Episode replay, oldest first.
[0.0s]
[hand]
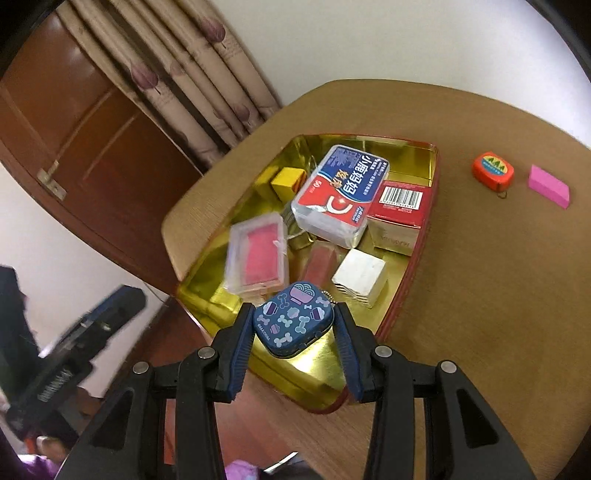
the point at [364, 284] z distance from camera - 16.2 centimeters
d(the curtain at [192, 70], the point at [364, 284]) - 98.1 centimeters
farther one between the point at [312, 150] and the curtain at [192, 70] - the curtain at [192, 70]
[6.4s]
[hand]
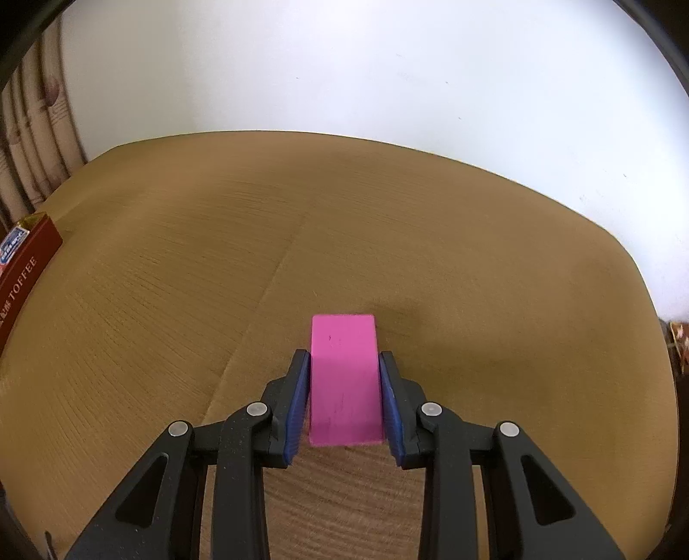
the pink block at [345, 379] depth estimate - 10.3 centimeters
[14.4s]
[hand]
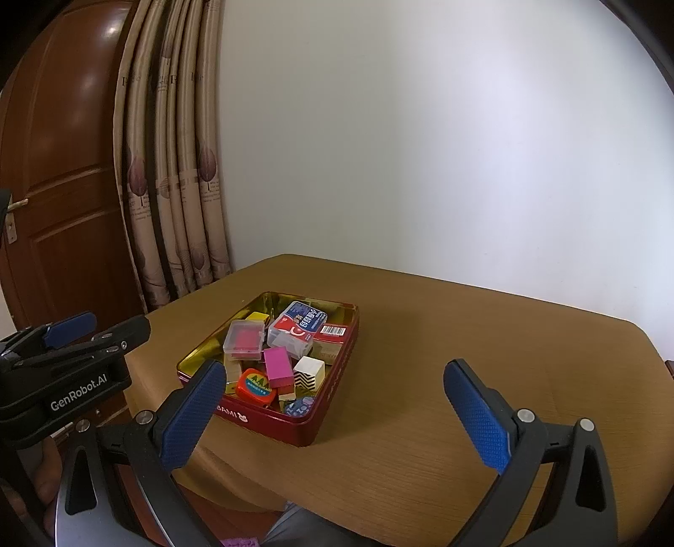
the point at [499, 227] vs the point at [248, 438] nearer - the point at [248, 438]
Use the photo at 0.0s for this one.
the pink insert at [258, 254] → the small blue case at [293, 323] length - 10.7 centimeters
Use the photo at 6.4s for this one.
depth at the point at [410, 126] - 26.5 centimeters
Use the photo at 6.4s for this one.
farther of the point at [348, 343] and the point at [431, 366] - the point at [431, 366]
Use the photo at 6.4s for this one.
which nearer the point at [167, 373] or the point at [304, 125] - the point at [167, 373]
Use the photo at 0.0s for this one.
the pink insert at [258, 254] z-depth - 20.0 centimeters
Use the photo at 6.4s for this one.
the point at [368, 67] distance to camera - 23.3 centimeters
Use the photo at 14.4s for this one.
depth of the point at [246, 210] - 98.5 centimeters
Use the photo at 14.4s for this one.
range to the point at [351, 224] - 76.8 centimeters
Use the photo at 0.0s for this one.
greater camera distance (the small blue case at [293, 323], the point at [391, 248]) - the point at [391, 248]
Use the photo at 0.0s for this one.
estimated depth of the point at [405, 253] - 18.1 centimeters
